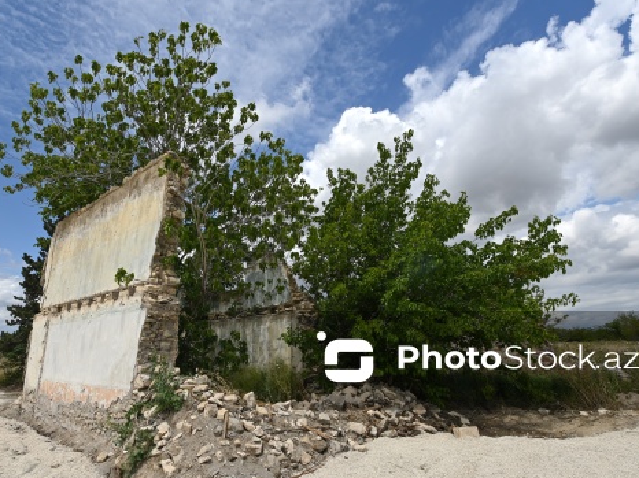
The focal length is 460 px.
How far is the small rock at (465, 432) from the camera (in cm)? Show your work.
Opposite edges: (451, 432), (478, 431)
Real span ≈ 40.7 cm
Span in pixels = √((478 - 451)² + (432 - 431)²) = 27 px
Distance = focal length × real span / span in pixels = 460 × 40.7 / 27 = 693.4 cm
